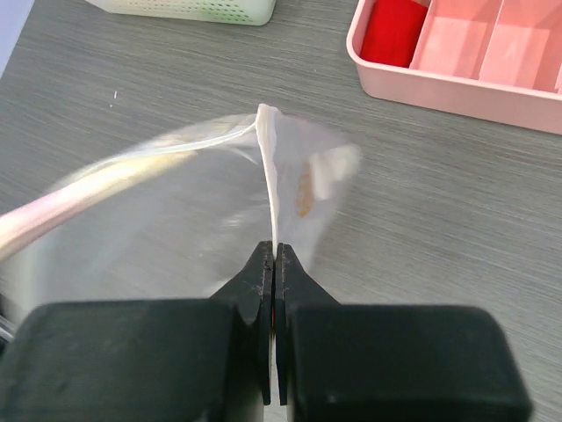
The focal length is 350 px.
how far the surface at [314, 25] from the surface at [102, 229]
(A) 59.3 cm
(B) 90.7 cm
(C) 38.7 cm
-> C
Which sits in front relative to the camera, the surface at [117, 55] or the surface at [288, 89]?
(A) the surface at [288, 89]
(B) the surface at [117, 55]
-> A
Compute the depth of the surface at [3, 272] in camera coordinates.
(A) 26.9 cm
(B) 50.1 cm
(C) 93.5 cm
(D) 174.3 cm
-> B
